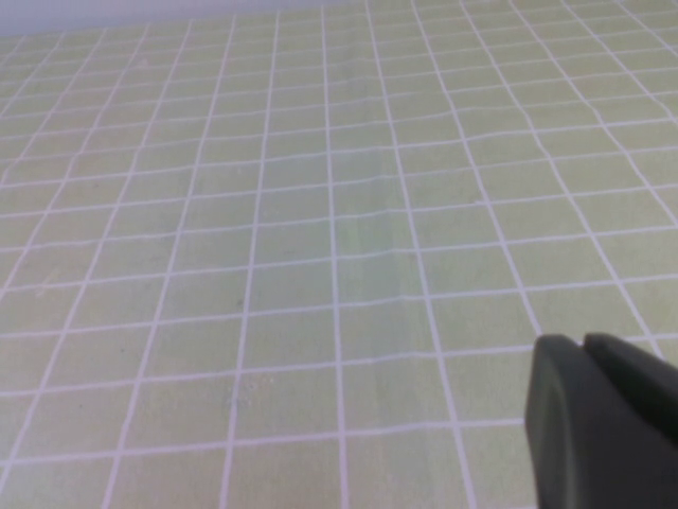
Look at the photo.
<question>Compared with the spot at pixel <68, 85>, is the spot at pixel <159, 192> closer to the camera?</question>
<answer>Yes</answer>
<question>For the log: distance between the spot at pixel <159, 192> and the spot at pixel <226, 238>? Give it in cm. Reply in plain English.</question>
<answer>Close to 8.2 cm.</answer>
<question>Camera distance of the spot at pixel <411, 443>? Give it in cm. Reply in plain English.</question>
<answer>Estimated at 28.7 cm.</answer>
